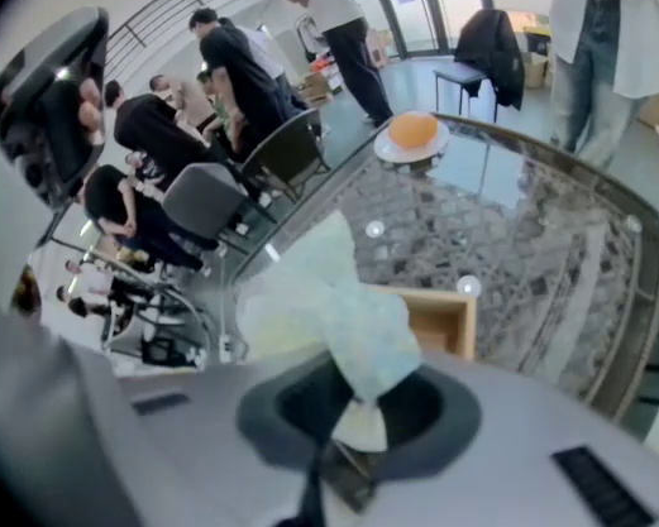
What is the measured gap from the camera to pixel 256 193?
199.0 cm

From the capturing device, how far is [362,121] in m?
1.750

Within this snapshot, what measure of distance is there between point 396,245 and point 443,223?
0.269 feet

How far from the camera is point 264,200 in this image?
193.8cm

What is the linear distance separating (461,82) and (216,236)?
75.32 inches

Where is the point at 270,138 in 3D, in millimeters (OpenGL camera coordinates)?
(-282, 546, -739)

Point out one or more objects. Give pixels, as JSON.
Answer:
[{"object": "holder", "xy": [443, 321]}, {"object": "tissue", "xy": [332, 310]}]

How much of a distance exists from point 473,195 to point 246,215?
2150mm

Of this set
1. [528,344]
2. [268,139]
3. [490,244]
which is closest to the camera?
[528,344]

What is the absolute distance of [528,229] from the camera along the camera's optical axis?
17.7 centimetres

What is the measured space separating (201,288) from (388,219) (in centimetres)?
232.4

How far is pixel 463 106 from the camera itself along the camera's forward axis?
3.513 ft

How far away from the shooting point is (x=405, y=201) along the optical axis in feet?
0.970

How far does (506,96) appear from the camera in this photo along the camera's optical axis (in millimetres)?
598

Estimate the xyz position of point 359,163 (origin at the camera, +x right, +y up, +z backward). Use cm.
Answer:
(6.2, 22.0, -37.8)

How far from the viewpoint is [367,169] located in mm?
362

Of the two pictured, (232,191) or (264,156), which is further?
(232,191)

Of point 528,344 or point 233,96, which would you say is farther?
point 233,96
